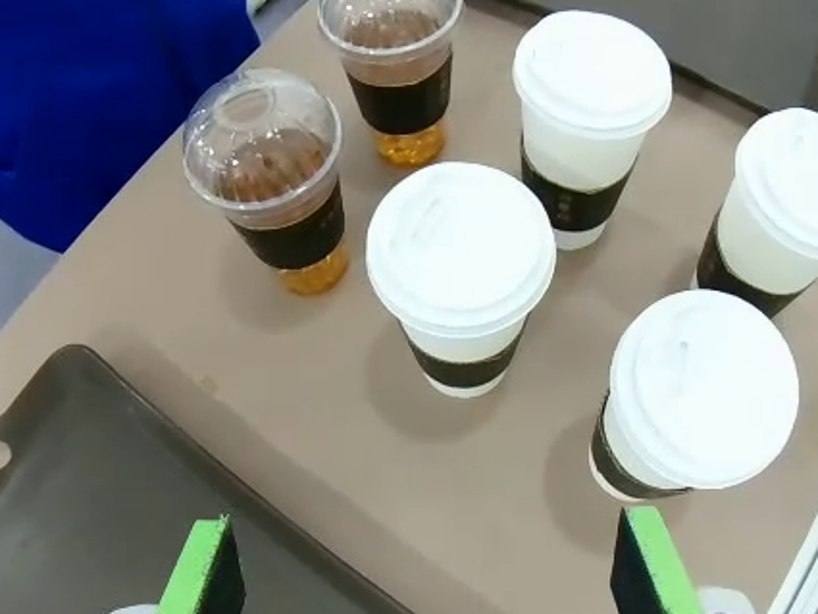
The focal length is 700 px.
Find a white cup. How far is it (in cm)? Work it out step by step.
Pixel: (460, 255)
Endpoints: (393, 317), (547, 222)
Apparent size = sqrt((547 - 393)^2 + (317 - 222)^2) = 181 px
True size ≈ 8.5 cm
Distance from the camera = focal length * true size / apparent size = 700 * 8.5 / 181 = 32.9 cm
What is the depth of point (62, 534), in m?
0.449
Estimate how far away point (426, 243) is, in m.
0.320
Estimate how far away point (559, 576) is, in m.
0.409
